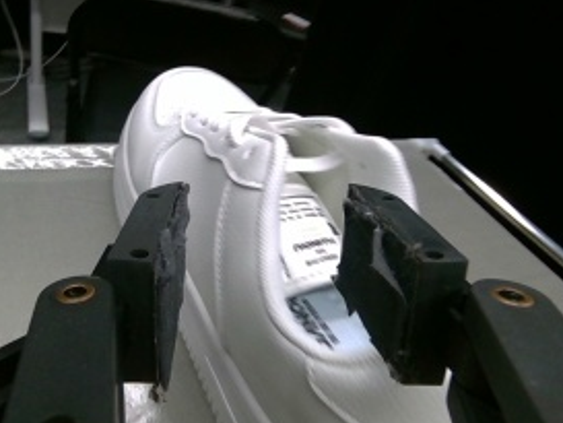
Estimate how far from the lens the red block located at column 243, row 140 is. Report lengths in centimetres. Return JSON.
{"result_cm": null}
Please report the distance between the lens and the point at column 555, row 368. Report lengths in centimetres. Return JSON.
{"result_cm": 5.9}
Is the point at column 89, row 174 nearer the camera than the shelf sneaker located at column 254, row 261 is? Return JSON.
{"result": false}
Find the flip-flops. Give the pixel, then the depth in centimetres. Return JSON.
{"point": null, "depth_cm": null}
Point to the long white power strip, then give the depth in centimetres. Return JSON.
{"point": null, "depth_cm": null}
Of the point at column 407, row 145 and the point at column 3, row 324, which lies nearer to the camera? Return JSON.
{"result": "point at column 3, row 324"}
